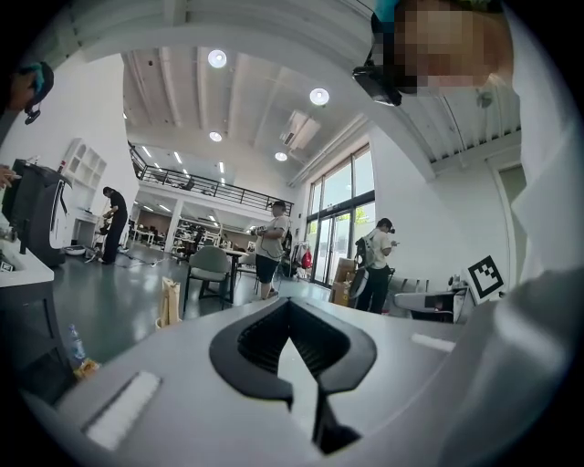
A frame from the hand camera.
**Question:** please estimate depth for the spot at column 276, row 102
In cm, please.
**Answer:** The camera is 395.8 cm from the spot at column 276, row 102.

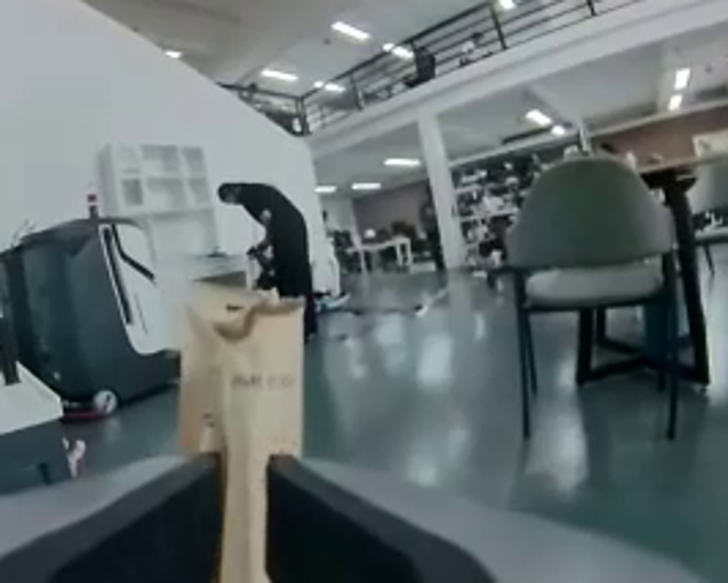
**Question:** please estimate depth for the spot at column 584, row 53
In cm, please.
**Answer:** The camera is 463.0 cm from the spot at column 584, row 53.

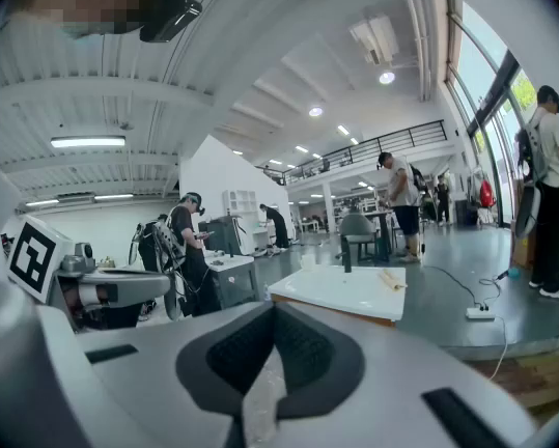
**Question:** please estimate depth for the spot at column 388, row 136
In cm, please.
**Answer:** The camera is 496.6 cm from the spot at column 388, row 136.

